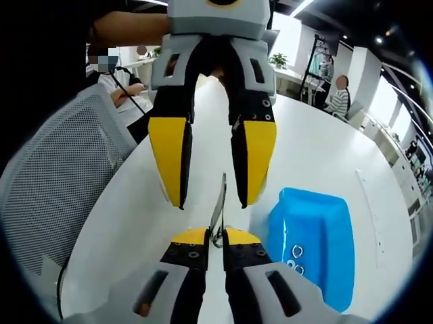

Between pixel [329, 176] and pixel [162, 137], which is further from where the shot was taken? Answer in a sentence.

Between pixel [329, 176] and pixel [162, 137], the one that lies farther from the camera is pixel [329, 176].

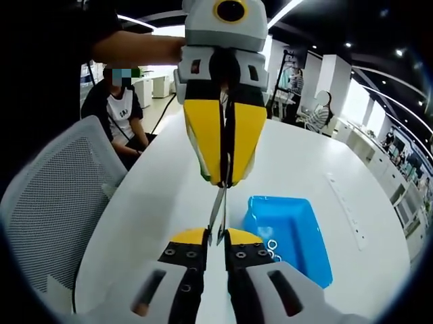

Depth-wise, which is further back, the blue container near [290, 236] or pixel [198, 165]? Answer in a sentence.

For the blue container near [290, 236] versus pixel [198, 165], the deeper object is pixel [198, 165].

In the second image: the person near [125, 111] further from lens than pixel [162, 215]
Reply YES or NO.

YES

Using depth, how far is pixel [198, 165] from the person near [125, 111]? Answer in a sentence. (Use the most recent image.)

The vector from pixel [198, 165] to the person near [125, 111] has a length of 0.619 m.

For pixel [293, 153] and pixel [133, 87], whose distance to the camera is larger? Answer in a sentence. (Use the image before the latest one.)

Between pixel [293, 153] and pixel [133, 87], the one lying at greater depth is pixel [133, 87].

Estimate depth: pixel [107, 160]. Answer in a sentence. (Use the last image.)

The camera is separated from pixel [107, 160] by 0.243 m.

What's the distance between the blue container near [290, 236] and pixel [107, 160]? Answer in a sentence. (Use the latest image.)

Taking depth into account, the blue container near [290, 236] and pixel [107, 160] are 0.399 m apart.

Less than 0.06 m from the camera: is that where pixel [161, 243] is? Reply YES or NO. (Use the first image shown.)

NO

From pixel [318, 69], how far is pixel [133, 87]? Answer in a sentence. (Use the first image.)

A string stretched from pixel [318, 69] to pixel [133, 87] would measure 1.899 m.

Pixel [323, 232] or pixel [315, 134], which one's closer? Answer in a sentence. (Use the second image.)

Of pixel [315, 134] and pixel [323, 232], the camera is closer to pixel [323, 232].

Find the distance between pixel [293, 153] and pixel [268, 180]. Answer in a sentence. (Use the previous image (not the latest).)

The direct distance between pixel [293, 153] and pixel [268, 180] works out to 0.114 m.

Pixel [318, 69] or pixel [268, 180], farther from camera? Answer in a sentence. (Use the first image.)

Depth comparison of pixel [318, 69] and pixel [268, 180]: the farther is pixel [318, 69].

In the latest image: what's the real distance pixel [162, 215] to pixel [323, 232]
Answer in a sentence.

Pixel [162, 215] and pixel [323, 232] sit about 0.330 m from each other.

